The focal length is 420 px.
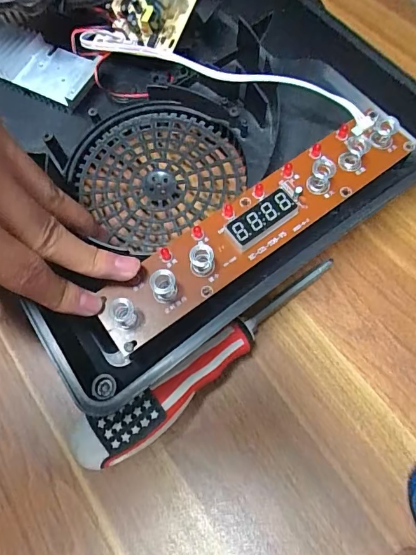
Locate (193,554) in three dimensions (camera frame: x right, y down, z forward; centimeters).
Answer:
(-0.8, 14.7, 22.8)

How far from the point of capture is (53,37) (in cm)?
31.4

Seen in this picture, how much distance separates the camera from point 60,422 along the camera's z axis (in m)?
0.249

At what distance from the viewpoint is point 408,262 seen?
280 mm

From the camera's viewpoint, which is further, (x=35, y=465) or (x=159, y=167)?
(x=159, y=167)

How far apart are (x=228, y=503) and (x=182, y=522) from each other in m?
0.027

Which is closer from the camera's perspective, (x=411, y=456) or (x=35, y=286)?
(x=35, y=286)

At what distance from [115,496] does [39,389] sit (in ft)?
0.254

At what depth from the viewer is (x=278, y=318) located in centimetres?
26.8

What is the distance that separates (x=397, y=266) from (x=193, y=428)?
167 millimetres

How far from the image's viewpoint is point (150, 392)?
22.1cm

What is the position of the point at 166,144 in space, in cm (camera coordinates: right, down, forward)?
(-3.1, -9.7, 30.0)

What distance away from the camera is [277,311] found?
0.882 feet

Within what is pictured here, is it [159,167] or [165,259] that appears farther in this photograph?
[159,167]

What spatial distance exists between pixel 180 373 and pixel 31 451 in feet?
0.335

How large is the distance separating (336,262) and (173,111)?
0.517ft

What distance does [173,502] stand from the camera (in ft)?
0.773

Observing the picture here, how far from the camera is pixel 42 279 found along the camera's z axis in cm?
19.3

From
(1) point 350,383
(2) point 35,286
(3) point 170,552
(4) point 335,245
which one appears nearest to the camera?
(2) point 35,286

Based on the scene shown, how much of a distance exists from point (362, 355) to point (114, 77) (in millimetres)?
273

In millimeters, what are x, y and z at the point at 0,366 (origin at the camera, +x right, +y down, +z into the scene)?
(-132, 56, 263)

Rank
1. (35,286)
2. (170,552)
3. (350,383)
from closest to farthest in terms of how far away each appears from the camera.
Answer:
(35,286) → (170,552) → (350,383)

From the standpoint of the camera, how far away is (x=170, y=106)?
0.299 meters
